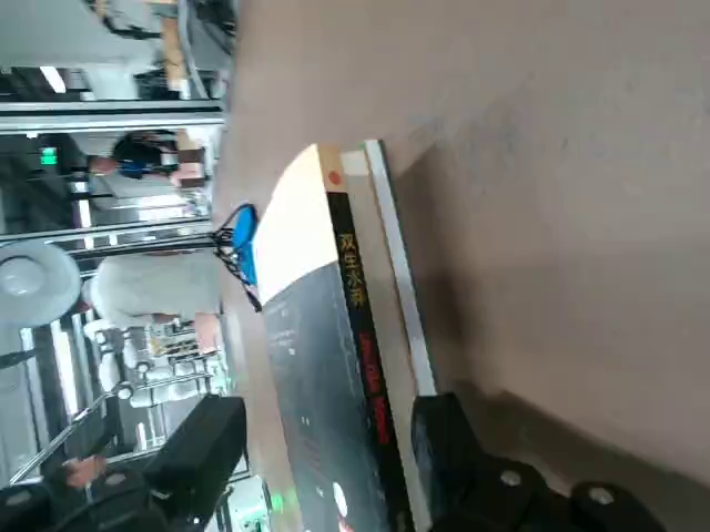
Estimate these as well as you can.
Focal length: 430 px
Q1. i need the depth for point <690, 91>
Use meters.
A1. 0.090 metres.

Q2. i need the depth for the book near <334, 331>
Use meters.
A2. 0.174 metres.

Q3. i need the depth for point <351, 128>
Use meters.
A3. 0.264 metres.

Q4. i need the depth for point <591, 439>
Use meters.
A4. 0.127 metres.

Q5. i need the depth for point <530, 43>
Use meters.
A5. 0.127 metres.

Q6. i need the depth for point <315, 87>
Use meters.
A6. 0.315 metres.

